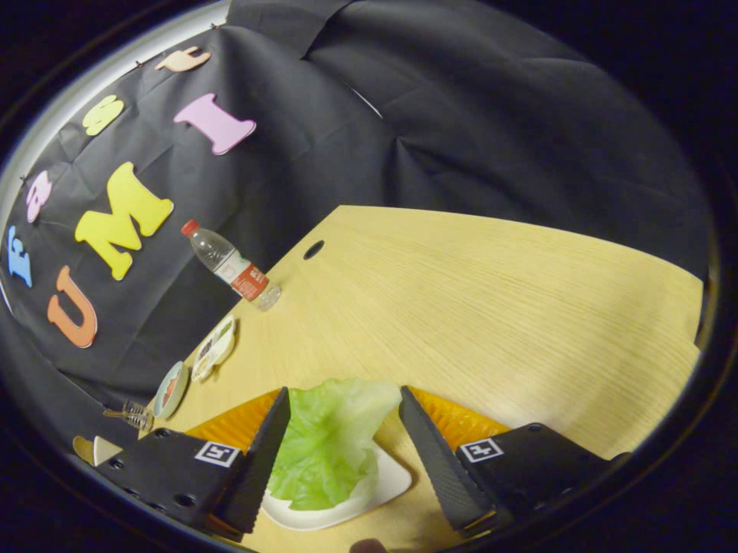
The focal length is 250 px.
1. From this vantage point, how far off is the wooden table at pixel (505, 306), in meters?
~0.142 meters
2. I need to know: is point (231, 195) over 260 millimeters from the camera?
Yes
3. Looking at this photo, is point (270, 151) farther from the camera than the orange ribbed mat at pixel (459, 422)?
Yes
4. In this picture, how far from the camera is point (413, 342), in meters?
~0.171 meters
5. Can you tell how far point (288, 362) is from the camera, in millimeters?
~246 millimeters
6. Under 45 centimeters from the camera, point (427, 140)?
No
